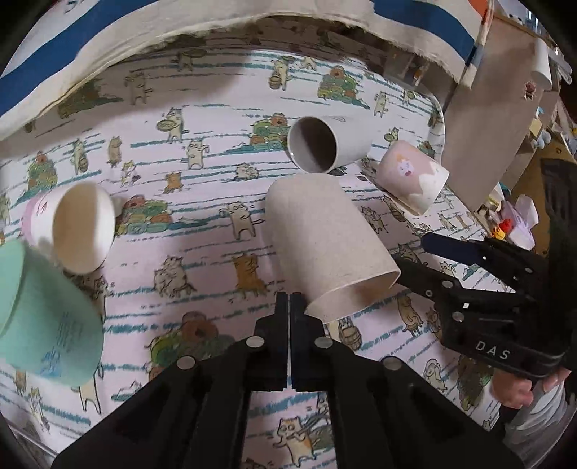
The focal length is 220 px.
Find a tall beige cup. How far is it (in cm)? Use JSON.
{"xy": [333, 258], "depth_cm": 12.1}
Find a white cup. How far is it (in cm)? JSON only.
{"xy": [323, 144], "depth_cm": 31.5}
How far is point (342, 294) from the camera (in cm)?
16.0
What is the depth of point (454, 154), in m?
0.375
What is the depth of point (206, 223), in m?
0.206
